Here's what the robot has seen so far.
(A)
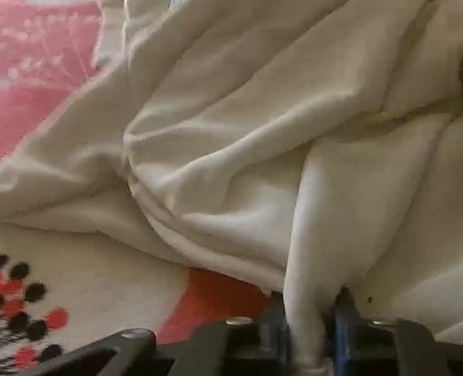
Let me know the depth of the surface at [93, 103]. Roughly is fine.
Around 9 in.
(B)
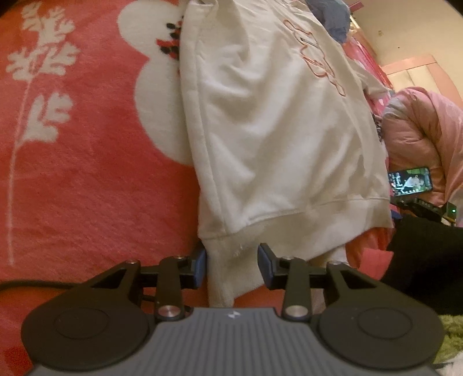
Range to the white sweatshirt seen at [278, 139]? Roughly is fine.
About 8 in.
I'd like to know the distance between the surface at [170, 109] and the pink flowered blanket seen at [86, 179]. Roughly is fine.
Around 3 in.
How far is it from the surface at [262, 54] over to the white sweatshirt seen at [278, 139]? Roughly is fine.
I'd say 5 in.
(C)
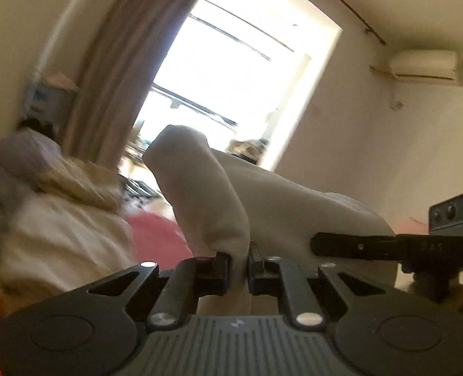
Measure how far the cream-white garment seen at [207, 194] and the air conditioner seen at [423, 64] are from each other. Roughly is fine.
Looks like 97 in.
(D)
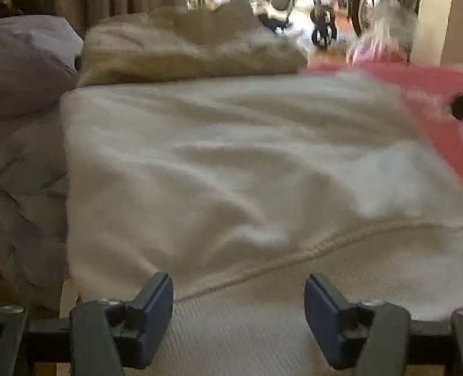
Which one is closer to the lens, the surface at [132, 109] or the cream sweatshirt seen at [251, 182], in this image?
The cream sweatshirt seen at [251, 182] is the nearer one.
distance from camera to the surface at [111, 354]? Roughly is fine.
Somewhere near 3 in.
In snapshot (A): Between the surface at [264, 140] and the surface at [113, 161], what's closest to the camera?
The surface at [264, 140] is closest.
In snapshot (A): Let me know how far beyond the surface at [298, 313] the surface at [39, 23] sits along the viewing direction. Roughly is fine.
The surface at [39, 23] is farther by 12 in.
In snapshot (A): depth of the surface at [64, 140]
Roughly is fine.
Depth: 8 in.
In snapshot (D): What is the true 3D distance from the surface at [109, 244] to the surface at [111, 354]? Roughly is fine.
About 4 in.
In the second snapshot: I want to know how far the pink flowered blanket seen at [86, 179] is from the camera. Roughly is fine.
5 in, roughly.
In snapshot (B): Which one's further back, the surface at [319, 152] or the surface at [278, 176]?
Looks like the surface at [319, 152].
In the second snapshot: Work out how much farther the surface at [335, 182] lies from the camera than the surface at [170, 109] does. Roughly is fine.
by 4 in
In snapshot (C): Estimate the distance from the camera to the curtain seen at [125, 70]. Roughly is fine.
It's about 56 in away.
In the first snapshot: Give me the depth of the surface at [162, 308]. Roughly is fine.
I'd estimate 7 in.
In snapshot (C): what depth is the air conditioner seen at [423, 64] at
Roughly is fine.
60 in or so.
